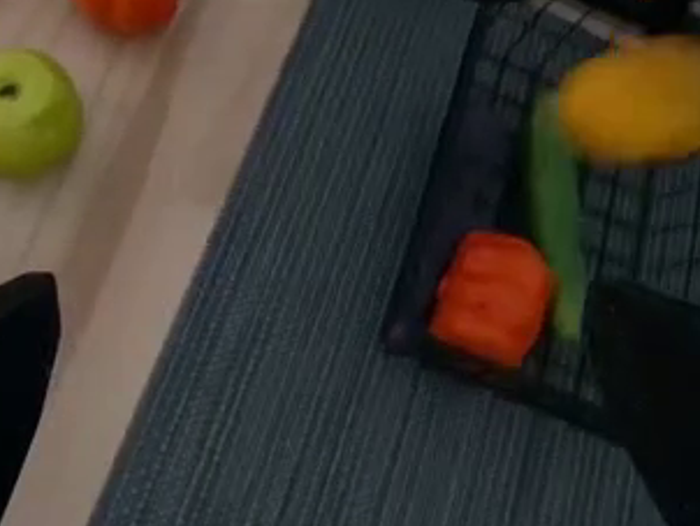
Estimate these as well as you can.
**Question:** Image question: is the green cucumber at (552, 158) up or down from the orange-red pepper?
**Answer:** up

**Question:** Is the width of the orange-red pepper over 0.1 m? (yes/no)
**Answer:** no

